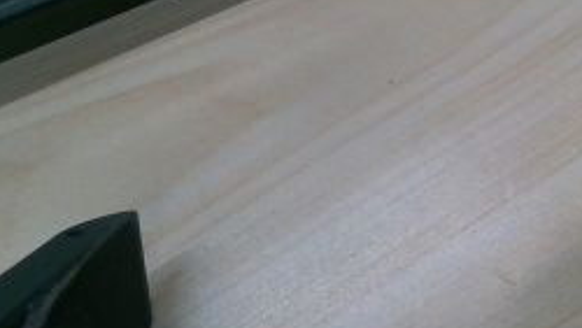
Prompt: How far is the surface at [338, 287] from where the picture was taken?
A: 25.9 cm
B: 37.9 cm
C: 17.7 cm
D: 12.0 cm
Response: D: 12.0 cm

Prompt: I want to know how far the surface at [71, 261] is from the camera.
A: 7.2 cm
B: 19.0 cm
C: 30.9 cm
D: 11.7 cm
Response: A: 7.2 cm

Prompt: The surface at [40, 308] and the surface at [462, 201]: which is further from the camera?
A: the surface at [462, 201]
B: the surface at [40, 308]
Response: A: the surface at [462, 201]

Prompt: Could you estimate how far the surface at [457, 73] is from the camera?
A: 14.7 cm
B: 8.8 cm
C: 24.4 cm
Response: A: 14.7 cm

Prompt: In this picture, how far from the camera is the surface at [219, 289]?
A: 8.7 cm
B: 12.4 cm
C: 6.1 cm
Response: B: 12.4 cm

